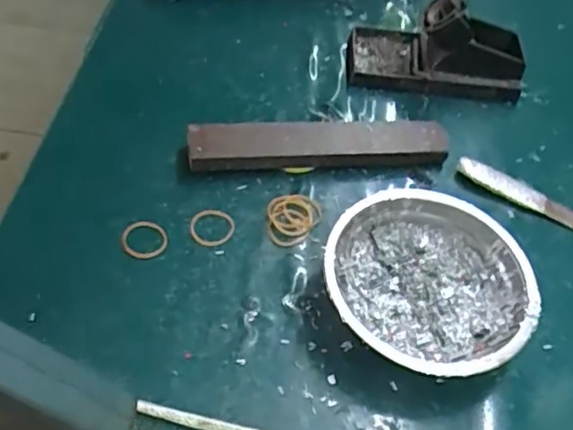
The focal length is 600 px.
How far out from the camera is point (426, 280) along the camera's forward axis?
1.330ft

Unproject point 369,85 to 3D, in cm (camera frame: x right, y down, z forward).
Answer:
(7.0, -11.0, 51.6)

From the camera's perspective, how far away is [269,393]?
1.154 feet

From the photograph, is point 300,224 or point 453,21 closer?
point 300,224

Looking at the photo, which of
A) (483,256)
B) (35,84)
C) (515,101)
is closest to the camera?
(483,256)

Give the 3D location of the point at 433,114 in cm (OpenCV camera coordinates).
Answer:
(12.1, -8.3, 50.3)

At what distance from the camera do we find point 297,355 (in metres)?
0.369

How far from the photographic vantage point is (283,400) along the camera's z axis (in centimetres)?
35.1

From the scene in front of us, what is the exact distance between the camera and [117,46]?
19.96 inches

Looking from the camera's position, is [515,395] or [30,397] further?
[515,395]

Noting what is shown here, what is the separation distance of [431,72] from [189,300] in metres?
0.286

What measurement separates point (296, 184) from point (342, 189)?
0.116 ft

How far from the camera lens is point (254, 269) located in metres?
0.406

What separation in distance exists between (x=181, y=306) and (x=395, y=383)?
5.54 inches

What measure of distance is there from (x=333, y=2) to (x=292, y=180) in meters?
0.231

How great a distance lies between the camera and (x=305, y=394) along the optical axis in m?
0.354

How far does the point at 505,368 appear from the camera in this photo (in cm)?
37.6

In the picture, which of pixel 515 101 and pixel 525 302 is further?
pixel 515 101

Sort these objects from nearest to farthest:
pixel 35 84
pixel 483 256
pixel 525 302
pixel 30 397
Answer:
1. pixel 30 397
2. pixel 525 302
3. pixel 483 256
4. pixel 35 84

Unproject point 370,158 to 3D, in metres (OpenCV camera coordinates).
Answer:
(0.063, -0.042, 0.458)

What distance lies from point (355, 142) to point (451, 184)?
3.33 inches

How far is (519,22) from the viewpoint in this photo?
0.591 meters

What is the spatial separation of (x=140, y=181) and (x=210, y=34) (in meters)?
0.185
